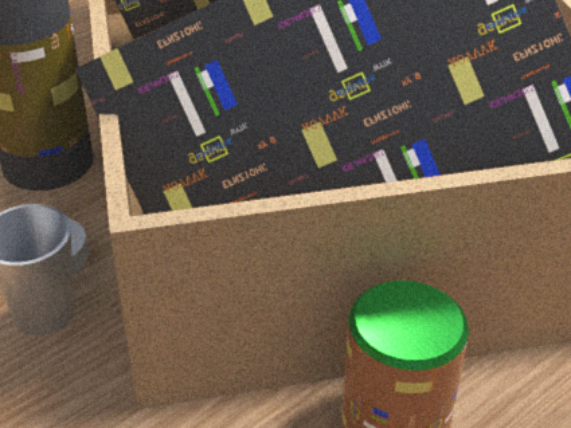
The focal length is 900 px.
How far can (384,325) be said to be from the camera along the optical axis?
560mm

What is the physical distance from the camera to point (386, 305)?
1.880 feet

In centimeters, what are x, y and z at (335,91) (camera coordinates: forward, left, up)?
(61.3, -3.4, 8.3)

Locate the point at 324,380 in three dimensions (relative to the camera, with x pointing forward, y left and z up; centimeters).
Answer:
(66.6, -2.8, -12.2)

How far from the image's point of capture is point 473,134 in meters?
0.614

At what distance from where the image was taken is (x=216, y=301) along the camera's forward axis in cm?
59.0

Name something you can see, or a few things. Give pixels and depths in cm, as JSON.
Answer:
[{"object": "can", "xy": [402, 372], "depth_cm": 54.2}, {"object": "cup", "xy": [36, 281], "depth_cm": 64.9}]

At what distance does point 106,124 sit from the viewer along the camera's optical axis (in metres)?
0.618

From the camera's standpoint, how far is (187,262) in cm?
56.2

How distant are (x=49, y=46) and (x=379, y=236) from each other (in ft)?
1.119

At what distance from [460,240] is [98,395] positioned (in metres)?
0.280

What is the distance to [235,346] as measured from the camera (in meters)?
0.623

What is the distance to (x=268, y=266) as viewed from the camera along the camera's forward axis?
57.9 cm

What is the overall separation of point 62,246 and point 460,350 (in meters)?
0.289
